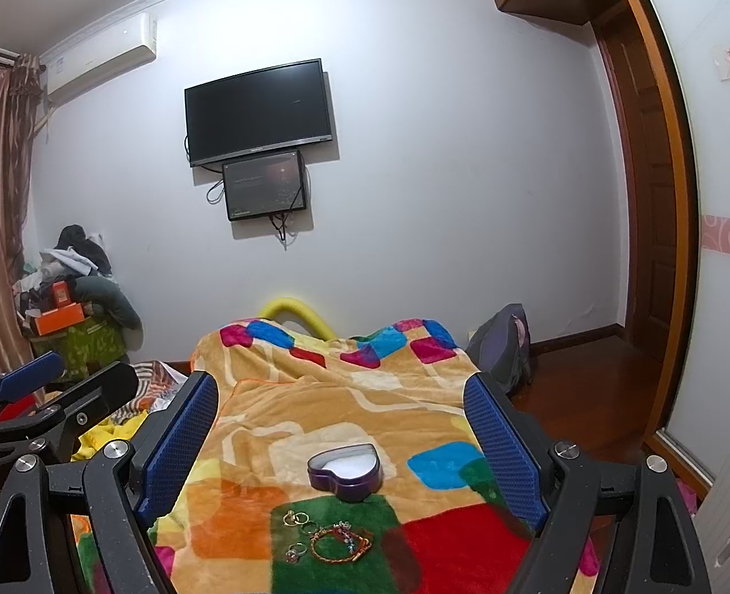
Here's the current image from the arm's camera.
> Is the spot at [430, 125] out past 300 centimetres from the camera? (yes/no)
No
